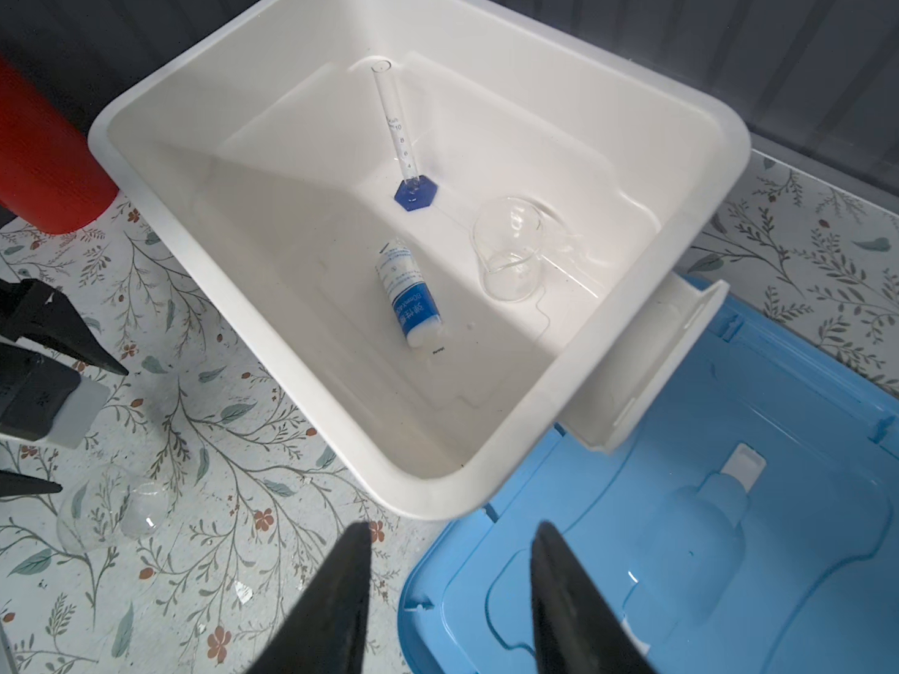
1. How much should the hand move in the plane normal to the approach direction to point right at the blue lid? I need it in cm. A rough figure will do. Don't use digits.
twenty-three centimetres to the right, sixteen centimetres down
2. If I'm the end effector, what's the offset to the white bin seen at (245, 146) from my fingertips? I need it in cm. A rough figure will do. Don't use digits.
sixteen centimetres to the left, five centimetres up, twenty-nine centimetres forward
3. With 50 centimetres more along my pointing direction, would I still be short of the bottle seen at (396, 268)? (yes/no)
no
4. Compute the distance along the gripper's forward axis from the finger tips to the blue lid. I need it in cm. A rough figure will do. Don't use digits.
nine centimetres
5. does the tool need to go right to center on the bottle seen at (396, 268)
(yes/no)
no
